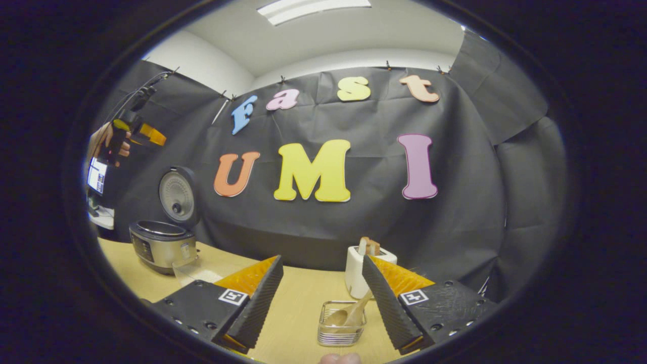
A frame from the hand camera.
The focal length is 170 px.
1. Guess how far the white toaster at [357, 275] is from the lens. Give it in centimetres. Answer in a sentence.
From the lens, the white toaster at [357, 275] is about 42.1 cm away.
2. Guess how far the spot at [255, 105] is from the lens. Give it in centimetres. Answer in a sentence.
From the lens, the spot at [255, 105] is about 101.3 cm away.
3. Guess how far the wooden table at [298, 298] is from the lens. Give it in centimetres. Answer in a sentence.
From the lens, the wooden table at [298, 298] is about 43.1 cm away.
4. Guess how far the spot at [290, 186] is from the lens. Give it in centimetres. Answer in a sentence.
From the lens, the spot at [290, 186] is about 76.2 cm away.
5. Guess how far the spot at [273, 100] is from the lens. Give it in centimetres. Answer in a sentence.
From the lens, the spot at [273, 100] is about 96.9 cm away.
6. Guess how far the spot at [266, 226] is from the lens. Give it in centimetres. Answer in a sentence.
From the lens, the spot at [266, 226] is about 75.6 cm away.
